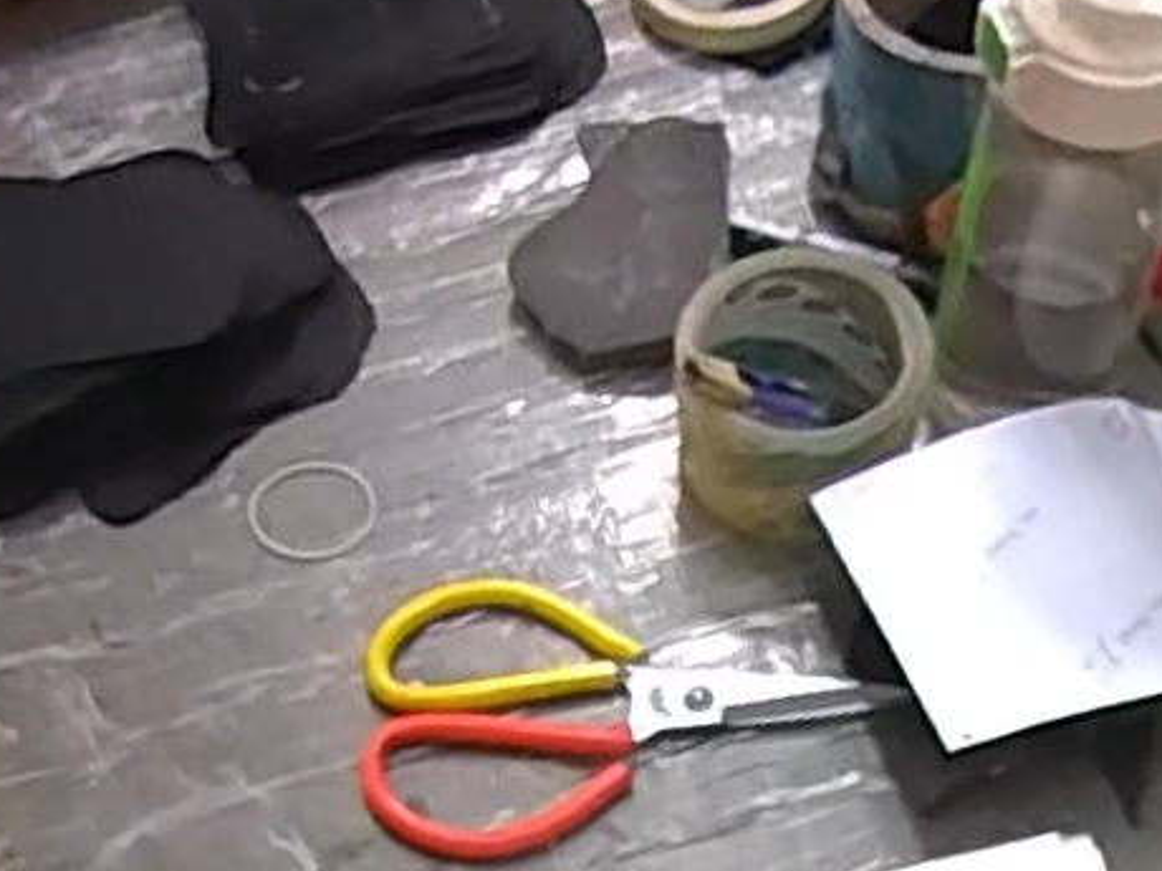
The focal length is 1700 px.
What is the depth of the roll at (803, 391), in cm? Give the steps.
Endpoints: (795, 242), (795, 532)
Actual size ~ 10.9 cm
Apparent size = 532 - 242 = 290 px
Distance = focal length * actual size / apparent size = 1700 * 10.9 / 290 = 63.9 cm
